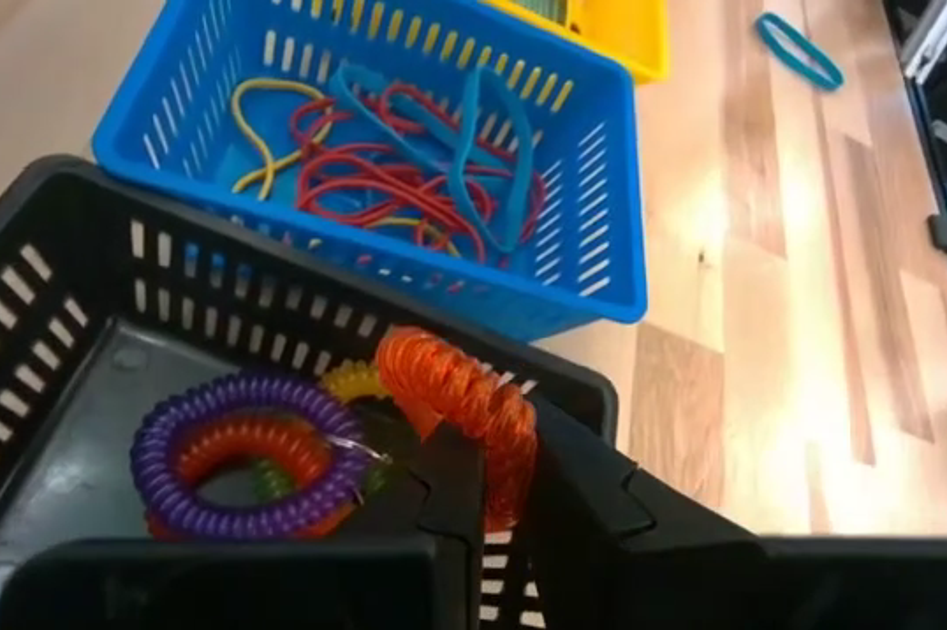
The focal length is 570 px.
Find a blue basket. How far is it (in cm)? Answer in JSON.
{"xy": [169, 141], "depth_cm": 16.2}
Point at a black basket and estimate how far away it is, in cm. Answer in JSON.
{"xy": [90, 270], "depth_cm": 15.0}
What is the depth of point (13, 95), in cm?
18.8
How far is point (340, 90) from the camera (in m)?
0.215
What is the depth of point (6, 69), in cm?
19.1
